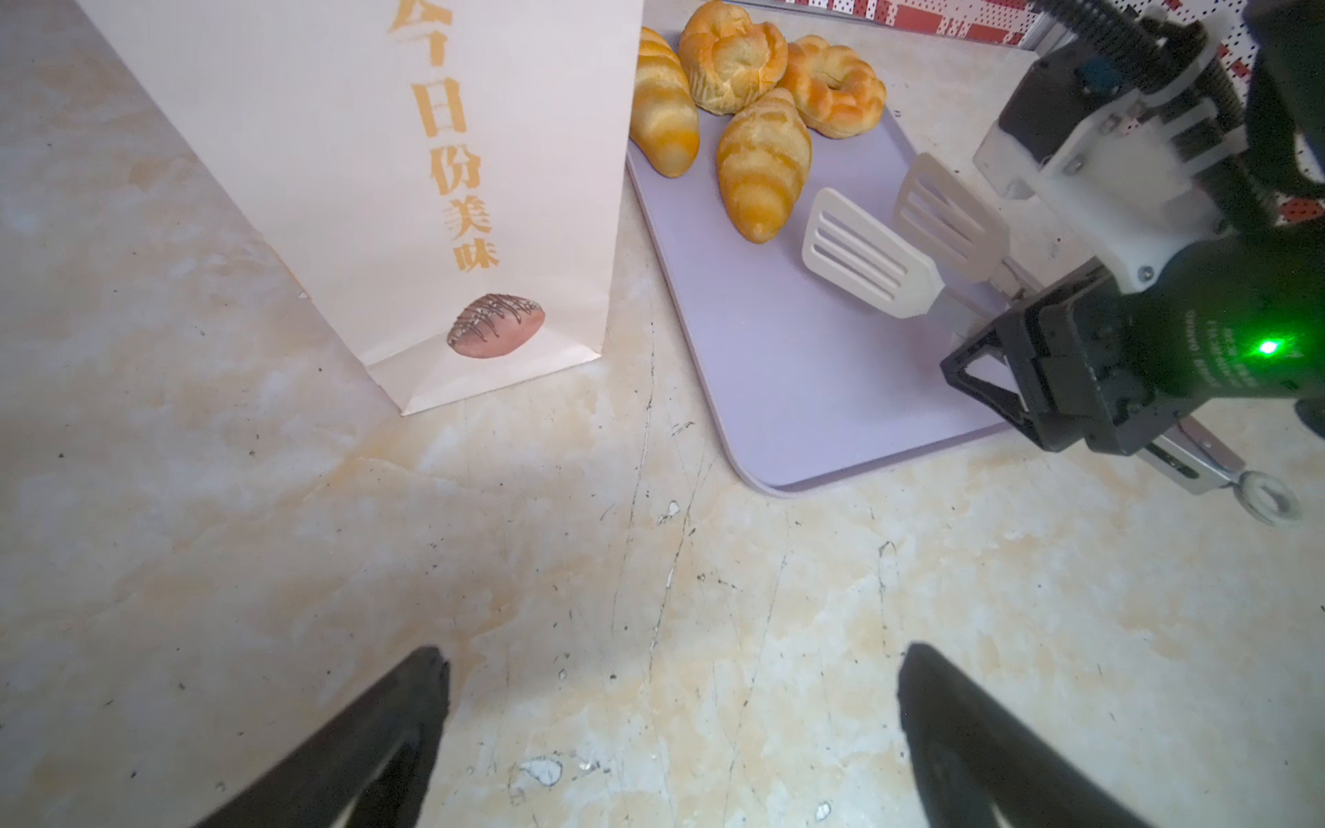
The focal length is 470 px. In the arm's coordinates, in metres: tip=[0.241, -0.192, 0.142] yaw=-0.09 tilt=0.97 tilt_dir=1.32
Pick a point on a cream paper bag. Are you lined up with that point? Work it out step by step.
Cream paper bag: at (407, 133)
Spot straight below the gripper: (600, 676)
Gap right in the image ≈ -0.074 m
Gap up in the image ≈ 0.122 m
Image right, in the arm's axes = (cos(yaw), sin(yaw)) = (cos(-0.09), sin(-0.09)) = (0.996, -0.090)
Image up, in the arm's axes = (-sin(yaw), cos(yaw)) = (0.090, 0.996)
Move = gap right · image right + gap up · image up = -0.074 · (0.996, -0.090) + 0.122 · (0.090, 0.996) = (-0.063, 0.128) m
Goal = tip + move = (0.241, -0.192) + (-0.063, 0.128) = (0.178, -0.064) m
Distance to move = √((-0.063)² + 0.128²) = 0.143 m
Lined up (within 0.02 m)? 0.143 ≥ 0.02, so no
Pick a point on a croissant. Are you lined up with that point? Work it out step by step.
Croissant: at (766, 150)
Spot straight below the gripper: (600, 676)
Gap right in the image ≈ 0.087 m
Gap up in the image ≈ 0.289 m
Image right, in the arm's axes = (cos(yaw), sin(yaw)) = (cos(-0.09), sin(-0.09)) = (0.996, -0.090)
Image up, in the arm's axes = (-sin(yaw), cos(yaw)) = (0.090, 0.996)
Move = gap right · image right + gap up · image up = 0.087 · (0.996, -0.090) + 0.289 · (0.090, 0.996) = (0.113, 0.280) m
Goal = tip + move = (0.241, -0.192) + (0.113, 0.280) = (0.354, 0.088) m
Distance to move = √(0.113² + 0.280²) = 0.302 m
Lined up (within 0.02 m)? 0.302 ≥ 0.02, so no
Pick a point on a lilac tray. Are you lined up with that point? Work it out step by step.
Lilac tray: at (830, 395)
Spot straight below the gripper: (600, 676)
Gap right in the image ≈ 0.137 m
Gap up in the image ≈ 0.147 m
Image right, in the arm's axes = (cos(yaw), sin(yaw)) = (cos(-0.09), sin(-0.09)) = (0.996, -0.090)
Image up, in the arm's axes = (-sin(yaw), cos(yaw)) = (0.090, 0.996)
Move = gap right · image right + gap up · image up = 0.137 · (0.996, -0.090) + 0.147 · (0.090, 0.996) = (0.150, 0.134) m
Goal = tip + move = (0.241, -0.192) + (0.150, 0.134) = (0.391, -0.058) m
Distance to move = √(0.150² + 0.134²) = 0.201 m
Lined up (within 0.02 m)? 0.201 ≥ 0.02, so no
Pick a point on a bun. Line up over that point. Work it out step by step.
Bun: at (733, 53)
Spot straight below the gripper: (600, 676)
Gap right in the image ≈ 0.071 m
Gap up in the image ≈ 0.387 m
Image right, in the arm's axes = (cos(yaw), sin(yaw)) = (cos(-0.09), sin(-0.09)) = (0.996, -0.090)
Image up, in the arm's axes = (-sin(yaw), cos(yaw)) = (0.090, 0.996)
Move = gap right · image right + gap up · image up = 0.071 · (0.996, -0.090) + 0.387 · (0.090, 0.996) = (0.106, 0.379) m
Goal = tip + move = (0.241, -0.192) + (0.106, 0.379) = (0.347, 0.187) m
Distance to move = √(0.106² + 0.379²) = 0.394 m
Lined up before moving (within 0.02 m)? 0.394 ≥ 0.02, so no
